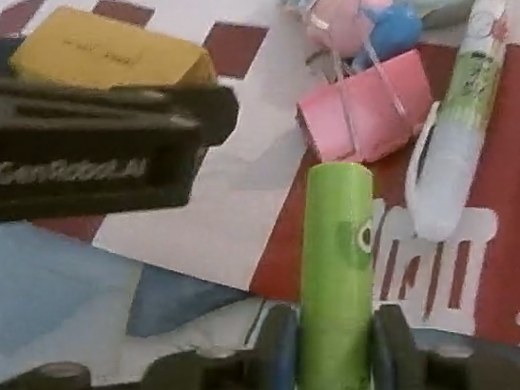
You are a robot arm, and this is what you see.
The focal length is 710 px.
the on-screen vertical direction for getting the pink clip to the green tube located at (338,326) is down
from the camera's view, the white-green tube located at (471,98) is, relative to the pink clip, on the right.
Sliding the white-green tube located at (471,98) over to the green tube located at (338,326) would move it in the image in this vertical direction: down.
